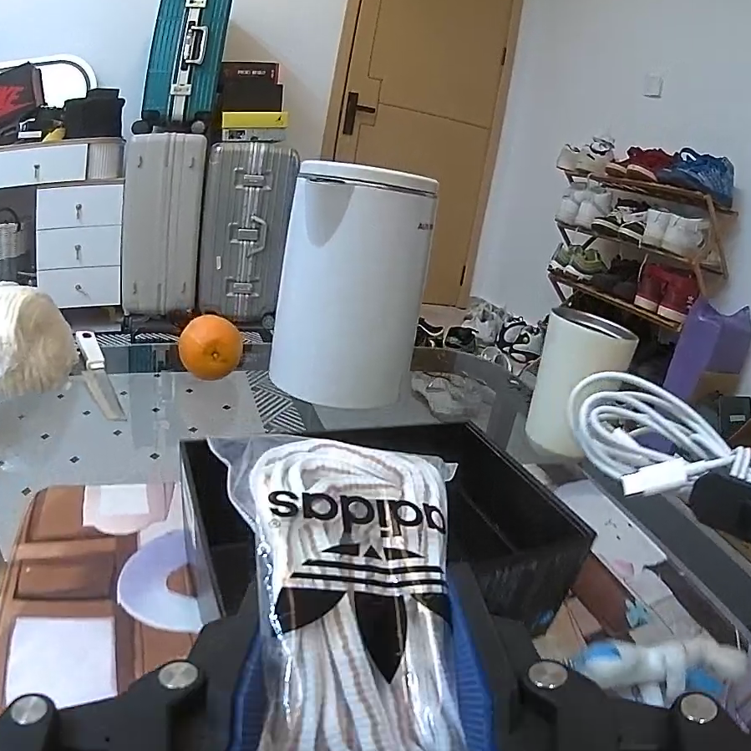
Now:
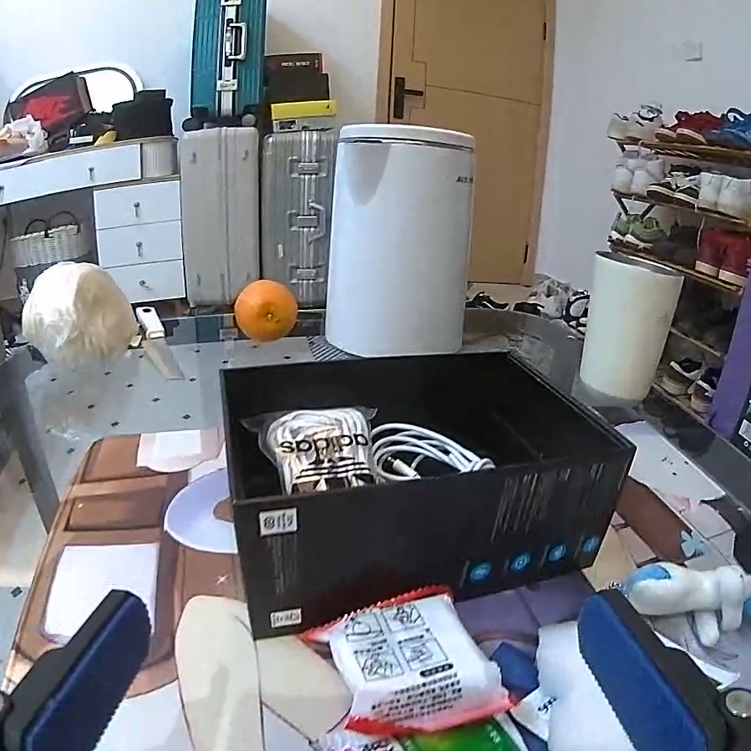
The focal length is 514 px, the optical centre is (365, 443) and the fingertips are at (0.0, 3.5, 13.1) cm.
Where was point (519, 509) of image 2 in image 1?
[488, 598]
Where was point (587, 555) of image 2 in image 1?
[540, 628]
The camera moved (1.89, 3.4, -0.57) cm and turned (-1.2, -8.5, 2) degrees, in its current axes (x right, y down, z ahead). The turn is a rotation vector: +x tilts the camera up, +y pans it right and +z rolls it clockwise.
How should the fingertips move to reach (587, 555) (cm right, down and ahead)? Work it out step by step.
In image 1: (540, 628)
Lens distortion: too large to triangulate
Depth ≈ 24.0 cm
Right of the camera ≈ 11.3 cm
Down from the camera ≈ 5.7 cm
From the fingertips = (right, down, depth) - fingertips = (11.3, 5.7, 24.0) - (0.0, 3.5, 13.1) = (11.3, 2.2, 10.9) cm
Between the fingers? no
